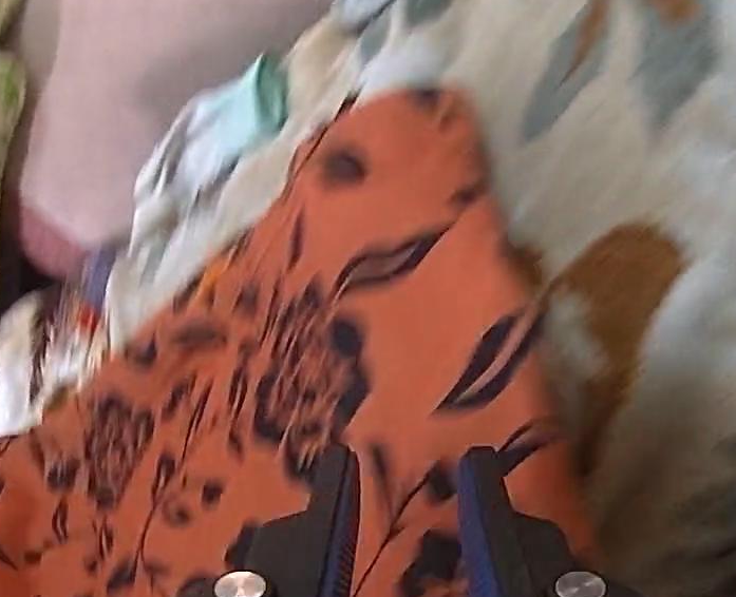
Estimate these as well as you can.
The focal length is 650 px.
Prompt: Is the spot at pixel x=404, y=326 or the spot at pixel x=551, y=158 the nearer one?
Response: the spot at pixel x=404, y=326

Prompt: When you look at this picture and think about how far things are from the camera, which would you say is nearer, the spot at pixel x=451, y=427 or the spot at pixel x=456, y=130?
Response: the spot at pixel x=451, y=427

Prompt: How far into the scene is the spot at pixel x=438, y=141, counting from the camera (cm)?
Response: 22.5 cm

